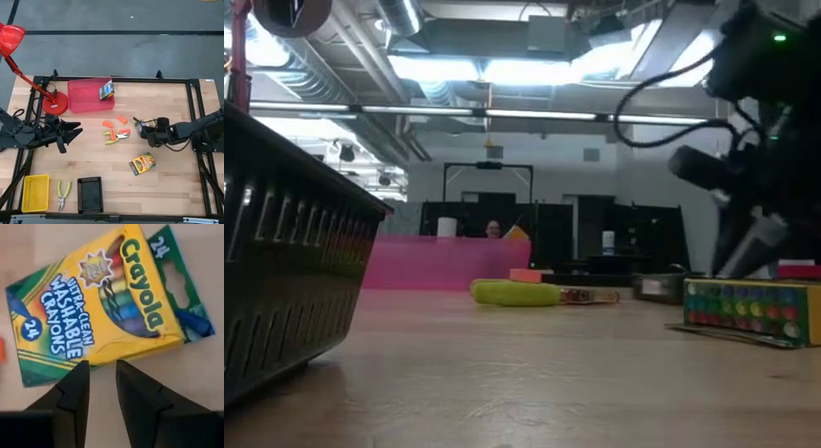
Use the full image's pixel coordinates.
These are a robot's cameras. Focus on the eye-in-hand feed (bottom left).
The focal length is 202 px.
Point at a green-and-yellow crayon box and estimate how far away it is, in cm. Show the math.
Location: (92, 305)
Opposite edges: (12, 326), (161, 281)
Apparent size = √((161 − 12)² + (326 − 281)²) = 156 px
True size ≈ 9.5 cm
Distance from the camera = focal length × true size / apparent size = 202 × 9.5 / 156 = 12.3 cm
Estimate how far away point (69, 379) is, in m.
0.080
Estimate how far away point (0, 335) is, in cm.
17.8
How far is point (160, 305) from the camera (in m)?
0.100
